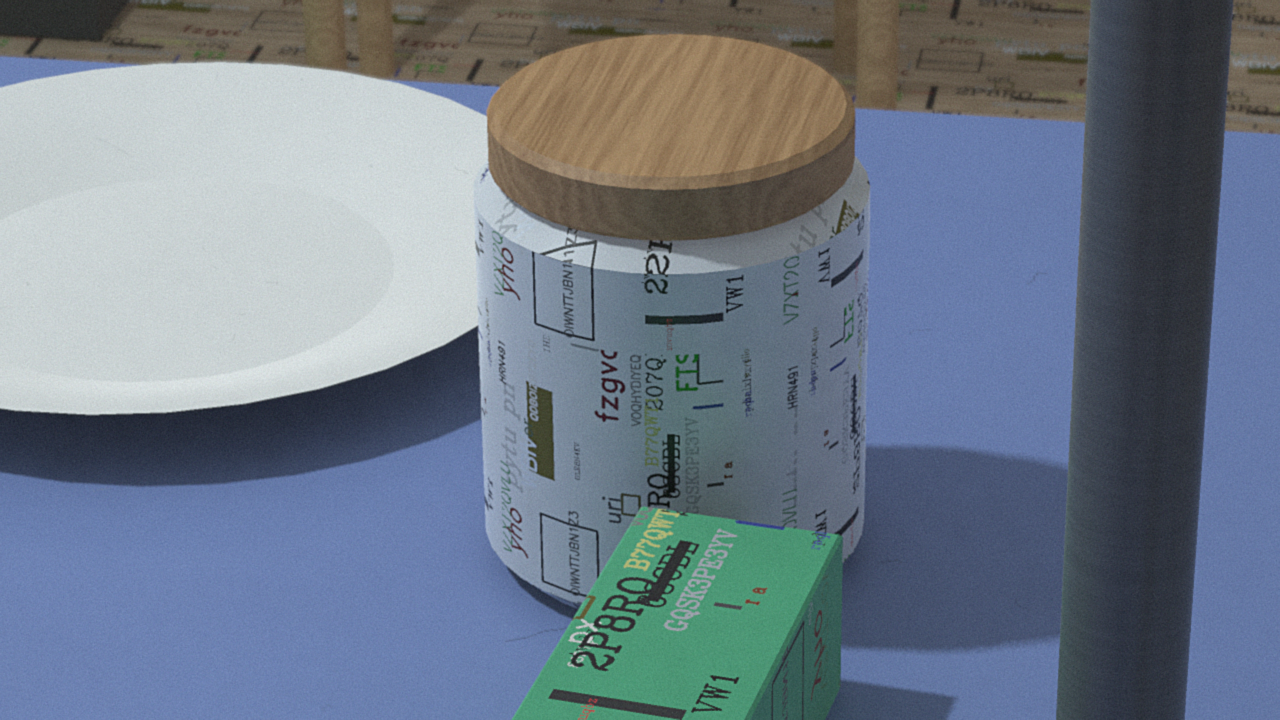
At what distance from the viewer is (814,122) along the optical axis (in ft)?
2.603

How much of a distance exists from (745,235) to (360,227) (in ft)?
0.778

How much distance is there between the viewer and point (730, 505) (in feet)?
2.633

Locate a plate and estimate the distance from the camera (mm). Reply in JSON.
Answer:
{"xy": [227, 233], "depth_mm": 993}

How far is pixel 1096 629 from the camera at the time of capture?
2.052 feet

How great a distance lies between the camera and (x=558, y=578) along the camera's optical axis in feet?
2.689

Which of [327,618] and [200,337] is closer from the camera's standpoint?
[327,618]

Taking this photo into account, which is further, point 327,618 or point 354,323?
point 354,323

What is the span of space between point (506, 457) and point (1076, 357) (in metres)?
0.235

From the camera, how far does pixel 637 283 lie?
2.546 ft

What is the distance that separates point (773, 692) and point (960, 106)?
217.4cm

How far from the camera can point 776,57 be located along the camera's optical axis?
32.48 inches

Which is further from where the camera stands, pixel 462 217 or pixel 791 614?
pixel 462 217

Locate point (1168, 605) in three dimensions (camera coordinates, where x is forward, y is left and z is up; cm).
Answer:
(62.3, -8.9, -4.2)

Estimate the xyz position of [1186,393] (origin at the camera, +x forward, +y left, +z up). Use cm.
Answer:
(60.4, -9.0, -0.5)

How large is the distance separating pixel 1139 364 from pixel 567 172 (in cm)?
20.5

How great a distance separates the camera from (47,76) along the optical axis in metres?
1.099

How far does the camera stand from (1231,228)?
99.7cm
